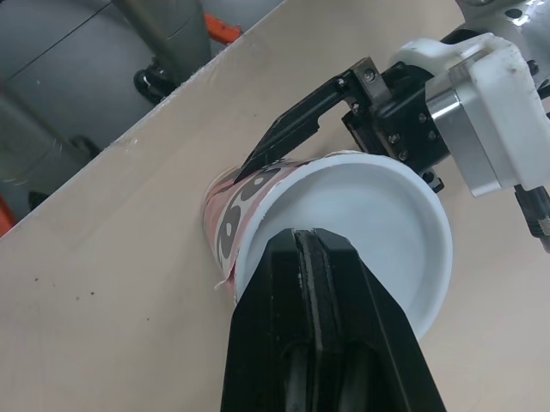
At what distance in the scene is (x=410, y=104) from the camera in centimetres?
13.4

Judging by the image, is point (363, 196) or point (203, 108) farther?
point (203, 108)

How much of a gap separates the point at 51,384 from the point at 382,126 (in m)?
0.26

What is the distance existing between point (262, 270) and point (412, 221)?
0.06 meters

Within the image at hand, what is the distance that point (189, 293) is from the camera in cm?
23.4

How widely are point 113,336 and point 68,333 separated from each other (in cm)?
2.7

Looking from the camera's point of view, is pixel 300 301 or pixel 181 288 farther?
pixel 181 288

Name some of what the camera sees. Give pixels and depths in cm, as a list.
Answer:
- white round lid (378, 220): 10.6 cm

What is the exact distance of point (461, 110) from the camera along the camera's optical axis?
0.11m

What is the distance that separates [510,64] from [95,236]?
0.740 feet

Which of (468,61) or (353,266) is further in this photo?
(468,61)

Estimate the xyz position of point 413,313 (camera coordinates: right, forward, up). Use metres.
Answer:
(0.045, 0.108, -0.034)

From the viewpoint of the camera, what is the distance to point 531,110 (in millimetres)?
98

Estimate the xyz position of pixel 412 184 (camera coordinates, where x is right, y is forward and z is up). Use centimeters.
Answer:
(4.3, 10.4, 0.7)

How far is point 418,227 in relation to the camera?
10.7 cm

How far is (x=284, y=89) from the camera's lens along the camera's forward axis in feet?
0.77

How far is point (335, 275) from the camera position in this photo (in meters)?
0.07

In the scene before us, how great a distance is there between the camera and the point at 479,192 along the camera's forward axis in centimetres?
11.8
